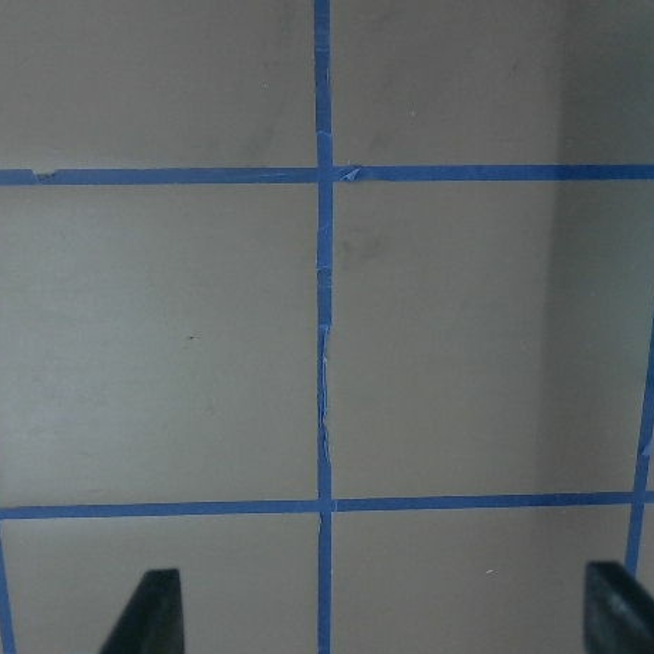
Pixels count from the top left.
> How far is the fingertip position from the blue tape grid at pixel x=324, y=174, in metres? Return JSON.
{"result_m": 0.325}
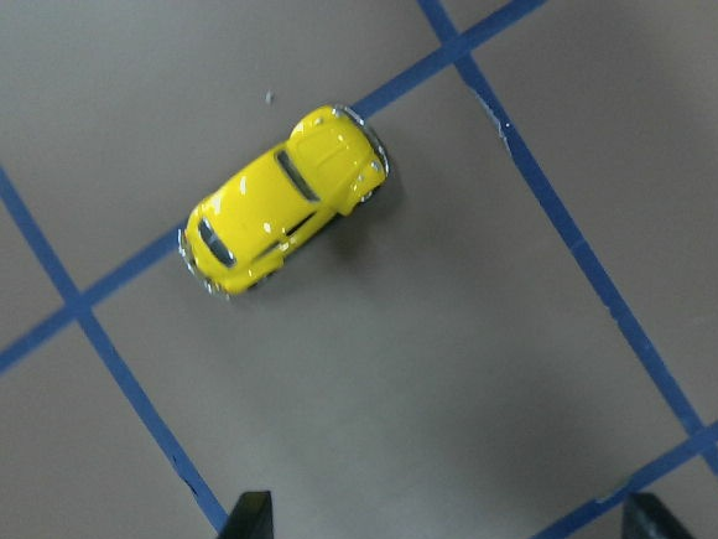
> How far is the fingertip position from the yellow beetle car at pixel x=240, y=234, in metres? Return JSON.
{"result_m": 0.164}
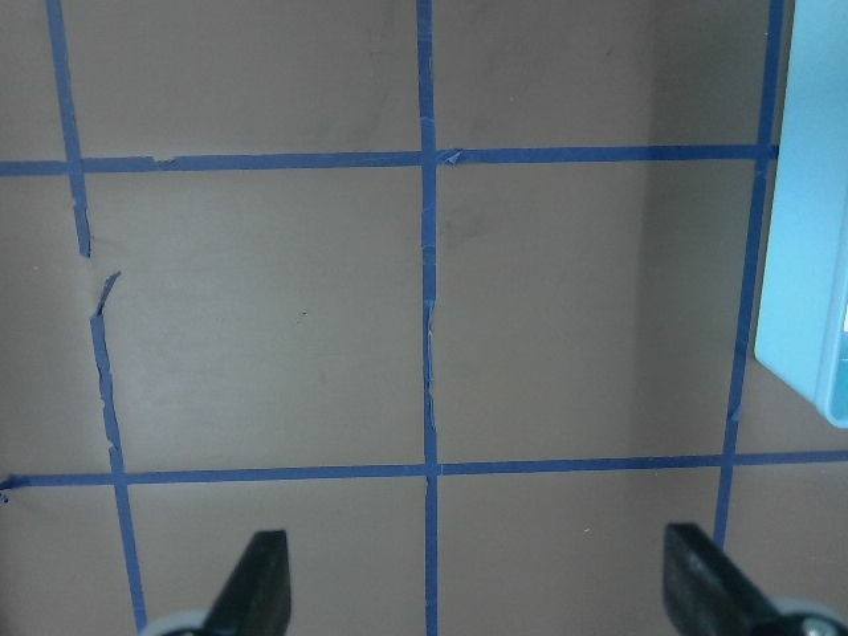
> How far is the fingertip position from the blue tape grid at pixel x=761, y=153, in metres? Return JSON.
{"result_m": 0.397}
